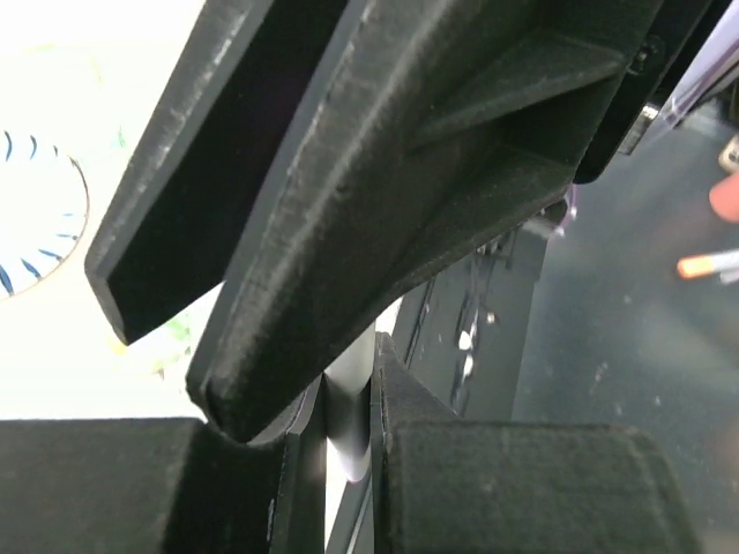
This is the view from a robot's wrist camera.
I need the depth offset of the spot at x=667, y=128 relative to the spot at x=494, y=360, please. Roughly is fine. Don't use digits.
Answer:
eight inches
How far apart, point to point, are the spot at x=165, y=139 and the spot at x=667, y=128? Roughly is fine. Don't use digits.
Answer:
thirty-three inches
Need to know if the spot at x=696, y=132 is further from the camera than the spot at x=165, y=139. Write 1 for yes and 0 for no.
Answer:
1
